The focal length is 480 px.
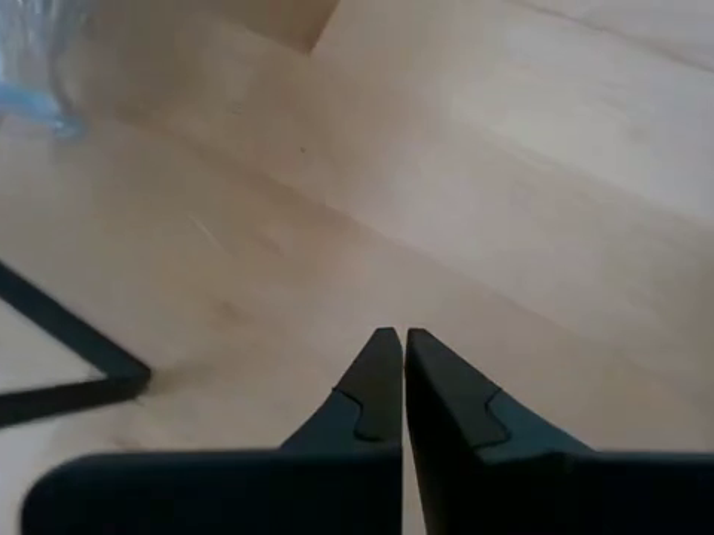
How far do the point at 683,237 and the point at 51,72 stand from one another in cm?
24.6

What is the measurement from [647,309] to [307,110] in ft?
0.430

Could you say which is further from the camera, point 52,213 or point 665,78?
point 52,213

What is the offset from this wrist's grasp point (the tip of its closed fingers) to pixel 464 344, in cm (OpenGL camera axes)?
(2.3, -0.7, -4.6)

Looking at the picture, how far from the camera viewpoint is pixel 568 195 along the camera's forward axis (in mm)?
154

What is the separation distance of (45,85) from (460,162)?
176 mm

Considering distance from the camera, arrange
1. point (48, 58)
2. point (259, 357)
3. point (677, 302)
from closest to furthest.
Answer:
point (677, 302)
point (259, 357)
point (48, 58)

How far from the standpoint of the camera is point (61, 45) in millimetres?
204

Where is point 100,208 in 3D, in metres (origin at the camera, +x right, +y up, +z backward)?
(-0.100, 0.023, -0.190)

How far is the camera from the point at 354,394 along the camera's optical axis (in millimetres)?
72

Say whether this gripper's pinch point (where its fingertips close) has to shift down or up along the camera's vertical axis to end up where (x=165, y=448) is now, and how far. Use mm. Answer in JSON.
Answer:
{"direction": "down", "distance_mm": 46}

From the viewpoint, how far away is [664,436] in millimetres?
141

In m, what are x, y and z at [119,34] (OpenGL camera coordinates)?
(-0.097, 0.096, -0.198)

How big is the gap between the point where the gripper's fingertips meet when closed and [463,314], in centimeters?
5.3

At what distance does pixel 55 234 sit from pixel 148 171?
0.151ft

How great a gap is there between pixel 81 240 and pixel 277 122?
90mm

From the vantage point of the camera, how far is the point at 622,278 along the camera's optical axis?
148 millimetres

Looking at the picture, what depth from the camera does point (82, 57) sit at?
201 mm

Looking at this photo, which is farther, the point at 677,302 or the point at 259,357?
the point at 259,357

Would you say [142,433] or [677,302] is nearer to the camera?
[677,302]

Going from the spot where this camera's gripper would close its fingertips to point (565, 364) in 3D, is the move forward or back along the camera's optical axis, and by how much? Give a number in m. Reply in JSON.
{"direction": "forward", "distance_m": 0.039}

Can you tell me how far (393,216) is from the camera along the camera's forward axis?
165 mm

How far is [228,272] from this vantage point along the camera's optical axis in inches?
6.90

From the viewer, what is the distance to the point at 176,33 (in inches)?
7.58

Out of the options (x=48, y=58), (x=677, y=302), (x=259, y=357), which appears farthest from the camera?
(x=48, y=58)

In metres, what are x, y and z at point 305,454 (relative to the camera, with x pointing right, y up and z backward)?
(-0.004, -0.014, -0.037)

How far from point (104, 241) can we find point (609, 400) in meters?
0.186
